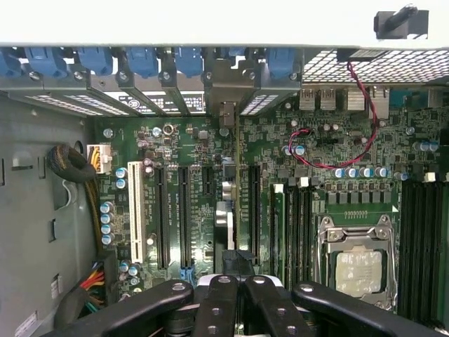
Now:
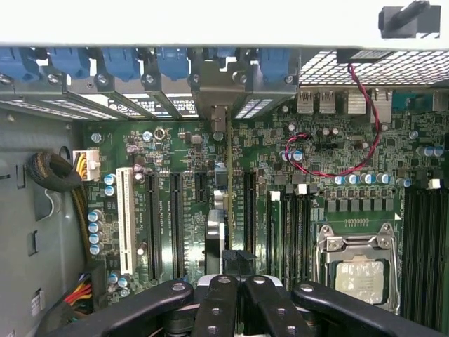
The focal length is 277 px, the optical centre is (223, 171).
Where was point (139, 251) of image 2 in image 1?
[149, 241]
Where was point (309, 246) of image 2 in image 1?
[310, 237]
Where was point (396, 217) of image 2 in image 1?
[394, 210]
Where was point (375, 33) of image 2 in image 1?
[371, 34]
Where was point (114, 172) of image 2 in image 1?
[124, 166]
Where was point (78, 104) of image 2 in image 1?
[97, 99]
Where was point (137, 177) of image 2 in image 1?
[147, 170]
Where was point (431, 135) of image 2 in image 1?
[427, 131]
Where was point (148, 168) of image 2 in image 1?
[157, 162]
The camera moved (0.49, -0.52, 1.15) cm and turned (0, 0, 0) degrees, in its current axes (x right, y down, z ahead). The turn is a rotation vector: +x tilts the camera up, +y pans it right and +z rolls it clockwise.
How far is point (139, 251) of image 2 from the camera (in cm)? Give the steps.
Match in image 1: (149, 241)
Lens distortion: small
With the camera's turn undone = (149, 241) rotated by (0, 0, 0) degrees = (149, 241)
Disparity in x = 149 − 139 = 10 px
Pixels from centre = 149 − 223 = -74 px
Depth = (focal length × move right − pixels from centre × move ahead) ÷ disparity = (277 × 0.49 − (-74) × 1.15) ÷ 10 = (135.73 − (-85.1)) ÷ 10 = 220.83 ÷ 10 = 22.1 cm
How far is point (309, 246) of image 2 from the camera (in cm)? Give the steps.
Match in image 1: (310, 237)
Lens distortion: small
With the camera's turn undone = (310, 237) rotated by (0, 0, 0) degrees = (310, 237)
Disparity in y = 237 − 246 = -9 px, too small to triangulate
Depth ≈ 24.1 cm
